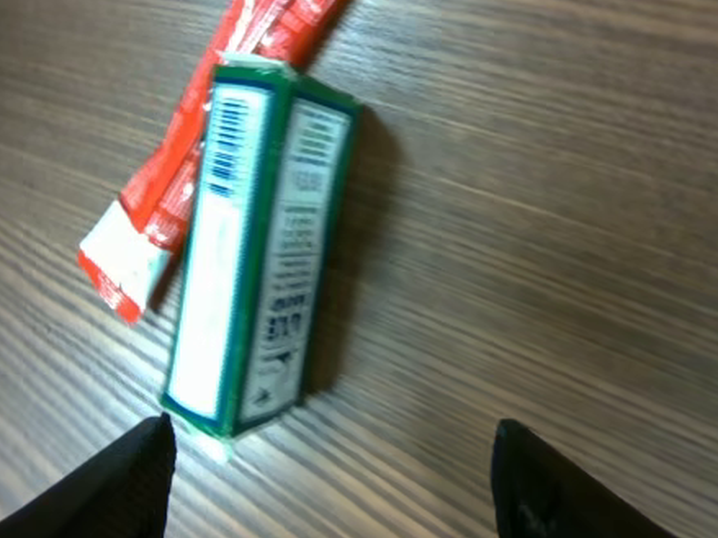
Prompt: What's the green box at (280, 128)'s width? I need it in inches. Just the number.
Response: 1.5

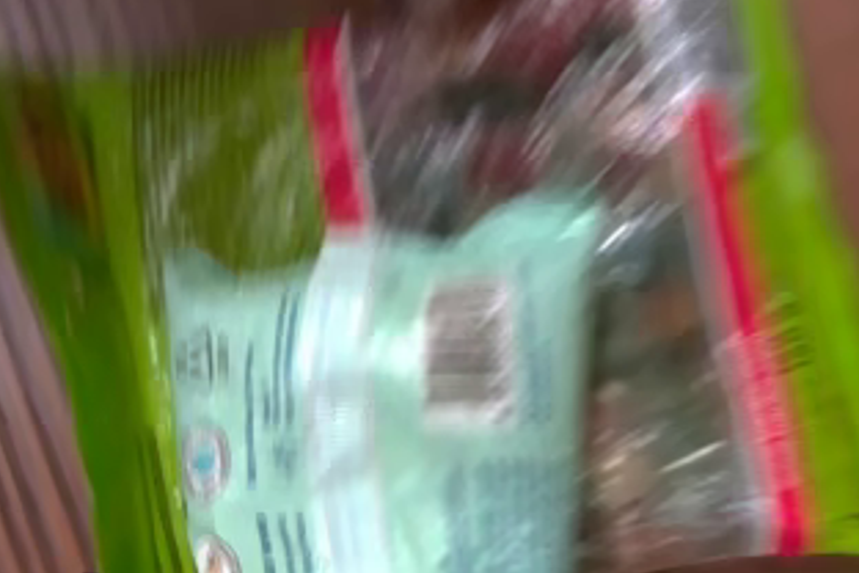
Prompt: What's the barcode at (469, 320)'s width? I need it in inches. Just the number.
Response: 0.6

